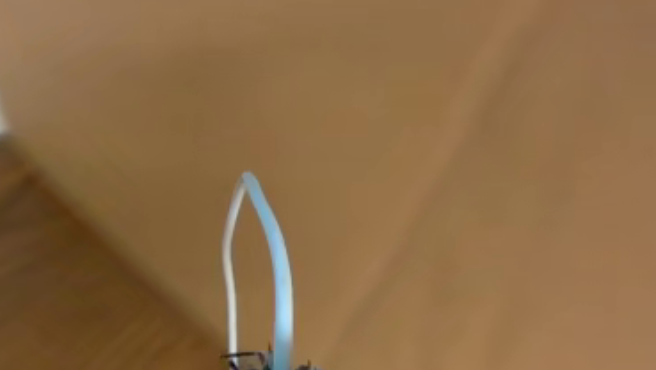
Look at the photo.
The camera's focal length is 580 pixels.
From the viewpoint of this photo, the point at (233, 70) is 27.4 centimeters away.
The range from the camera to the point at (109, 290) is 50.0 centimeters.
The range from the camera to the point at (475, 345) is 27.9 centimeters.
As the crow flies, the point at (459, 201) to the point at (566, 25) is 8.3 centimeters.
